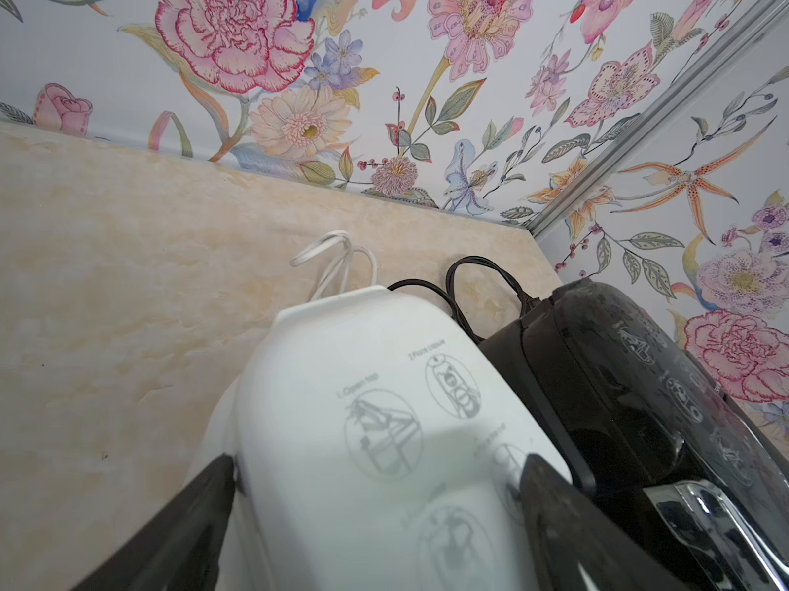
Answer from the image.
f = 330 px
TCP to the white coffee machine at x=372, y=409 along tool axis (millimetres) = 7
TCP lateral offset to the white coffee machine at x=372, y=409 (millimetres) = left by 2
Wrist image vertical direction from the gripper's centerline for the white coffee machine at x=372, y=409 = up
